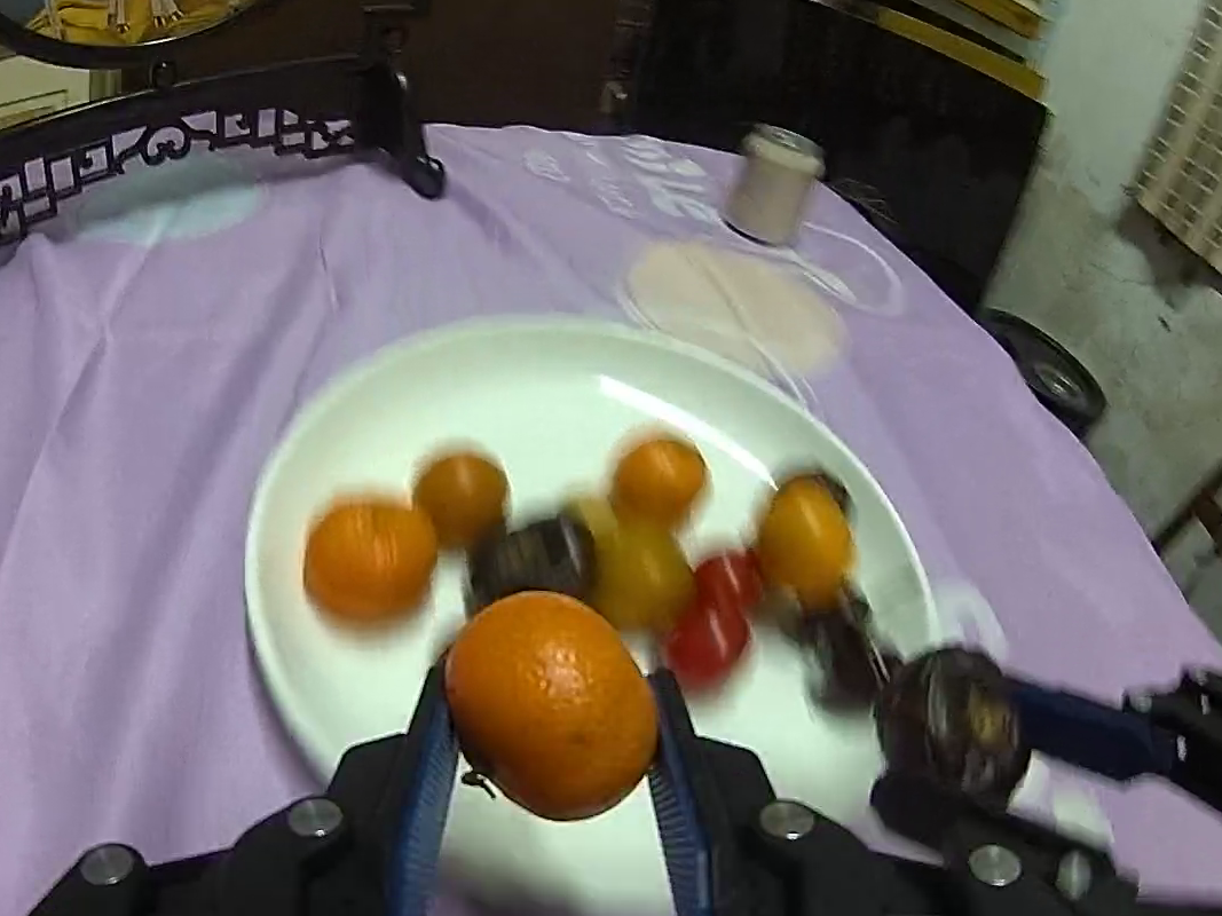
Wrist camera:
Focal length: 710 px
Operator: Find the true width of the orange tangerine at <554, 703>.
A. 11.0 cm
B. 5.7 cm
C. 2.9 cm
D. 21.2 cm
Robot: C
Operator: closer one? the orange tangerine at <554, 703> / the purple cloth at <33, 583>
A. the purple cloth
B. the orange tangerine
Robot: B
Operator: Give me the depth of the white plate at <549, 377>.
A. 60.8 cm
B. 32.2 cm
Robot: B
